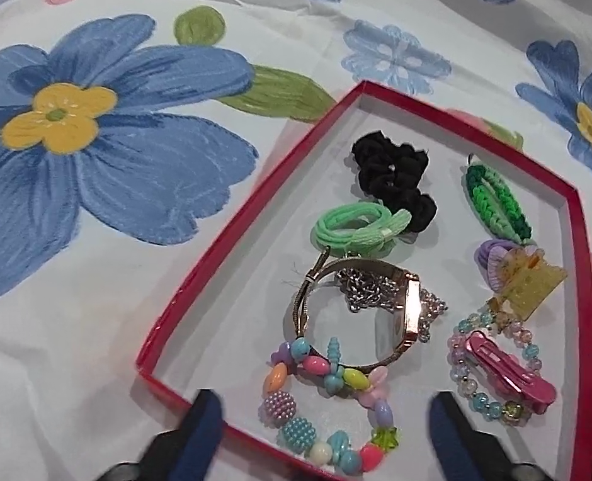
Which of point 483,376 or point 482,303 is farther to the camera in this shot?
point 482,303

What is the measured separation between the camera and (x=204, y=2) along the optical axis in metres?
0.335

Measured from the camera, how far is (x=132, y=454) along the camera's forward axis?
12.6 centimetres

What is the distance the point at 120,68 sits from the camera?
0.855ft

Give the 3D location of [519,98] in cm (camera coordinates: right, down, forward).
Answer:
(25.4, -17.6, 37.9)

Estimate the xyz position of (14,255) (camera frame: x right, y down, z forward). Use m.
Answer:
(-0.144, 0.002, 0.160)

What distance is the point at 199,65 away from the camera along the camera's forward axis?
281 mm

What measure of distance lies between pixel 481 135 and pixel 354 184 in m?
0.139

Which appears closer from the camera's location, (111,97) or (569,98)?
(111,97)

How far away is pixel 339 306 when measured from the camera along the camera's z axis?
0.192m

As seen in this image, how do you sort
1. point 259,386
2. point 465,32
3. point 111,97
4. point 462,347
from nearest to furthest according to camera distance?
point 259,386
point 462,347
point 111,97
point 465,32

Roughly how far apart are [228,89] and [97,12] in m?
0.189

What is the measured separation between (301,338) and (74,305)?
0.105 m

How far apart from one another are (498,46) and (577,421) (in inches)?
17.53

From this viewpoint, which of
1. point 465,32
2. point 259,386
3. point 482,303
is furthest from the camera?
point 465,32

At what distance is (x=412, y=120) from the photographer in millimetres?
311

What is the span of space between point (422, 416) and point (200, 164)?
0.603 feet

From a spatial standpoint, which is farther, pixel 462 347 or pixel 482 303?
pixel 482 303

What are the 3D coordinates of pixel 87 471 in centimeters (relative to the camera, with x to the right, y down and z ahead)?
(-8.2, 8.4, 11.3)

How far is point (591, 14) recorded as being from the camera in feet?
1.184

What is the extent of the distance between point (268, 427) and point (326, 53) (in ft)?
1.082

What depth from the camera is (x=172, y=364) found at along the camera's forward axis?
0.501 ft

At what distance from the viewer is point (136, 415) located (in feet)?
0.449
